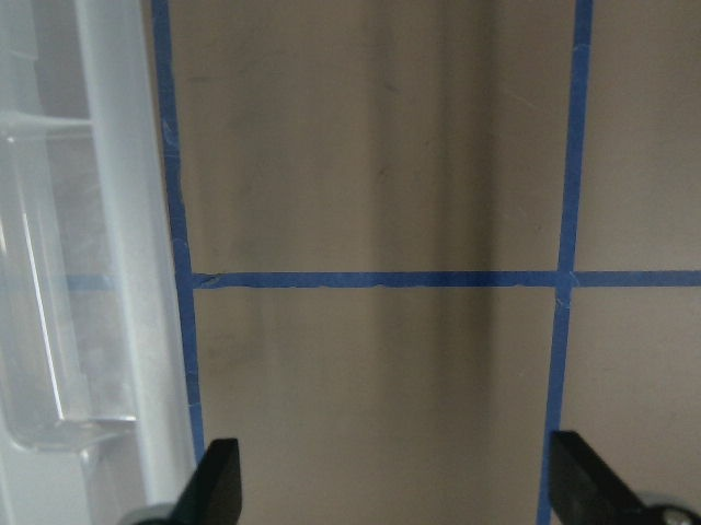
### Tell me how far into the scene the spot at (220, 432) sits, measured from the camera. Give it in millimetres. Use a full sentence.
The z-distance from the camera to the spot at (220, 432) is 341 mm.

### what is distance of the spot at (356, 46) to the camera
Give it in millimetres. Use a full sentence.
The spot at (356, 46) appears at a camera distance of 287 mm.

### How much distance separates the camera from the spot at (38, 483)? Give it in millimetres. Use a full sentence.
The distance between the lens and the spot at (38, 483) is 337 mm.

### distance from the spot at (356, 46) to the spot at (220, 432)? Give it in millimetres. Use a full sentence.
The distance of the spot at (356, 46) from the spot at (220, 432) is about 258 mm.

### Say the depth of the spot at (532, 474). Give it in millimetres. Use a full sentence.
The spot at (532, 474) appears at a camera distance of 345 mm.

### Estimate the camera's range to the spot at (611, 176). Give it in millimetres. Use a full sentence.
The image puts the spot at (611, 176) at a depth of 301 mm.

### So how far away from us is the spot at (290, 78) in this picture? Give it in millimetres. Use a full sentence.
In camera coordinates, the spot at (290, 78) has a depth of 291 mm.

